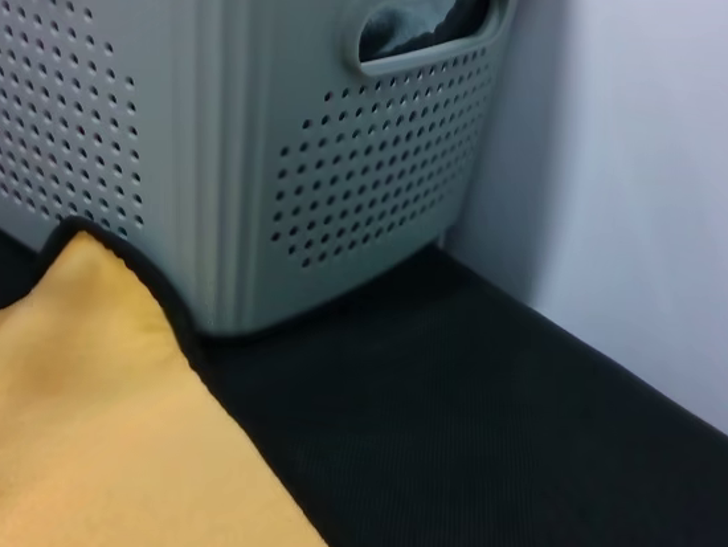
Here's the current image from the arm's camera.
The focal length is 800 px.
Which has more distance from the camera: the surface at column 3, row 188 or the surface at column 450, row 265? surface at column 450, row 265
How far does the surface at column 622, row 420 lie from the point of view of this shot (centimetres)? Digits only. 35.7
Is it more than 17 centimeters from the camera to the surface at column 606, row 249? Yes
Quick one: depth of the surface at column 463, row 374 (centimetres)? Digits only. 36.8
What's the camera's distance to the surface at column 594, row 19 (centimetres)? Digits only. 39.0
Distance of the surface at column 20, row 170 from camera < 80 centimeters? Yes
